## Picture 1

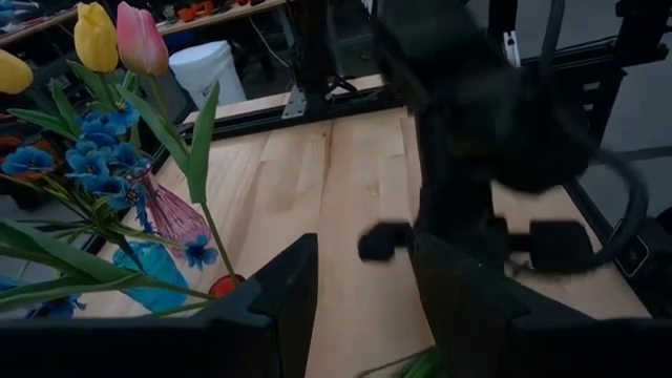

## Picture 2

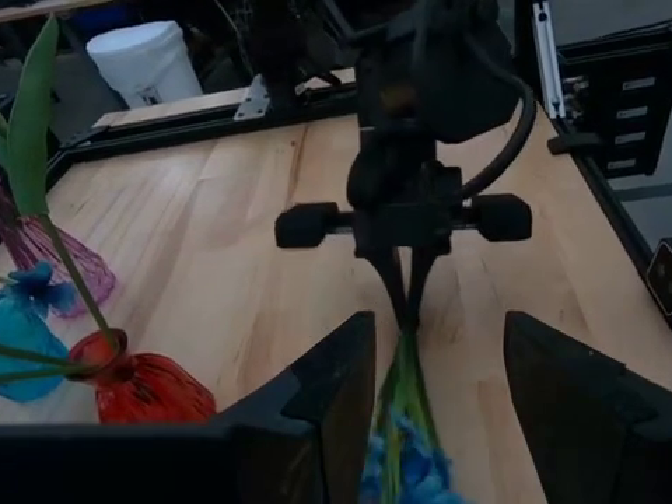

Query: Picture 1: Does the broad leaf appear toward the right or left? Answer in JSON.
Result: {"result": "left"}
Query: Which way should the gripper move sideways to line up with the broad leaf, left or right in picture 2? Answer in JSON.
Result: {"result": "left"}
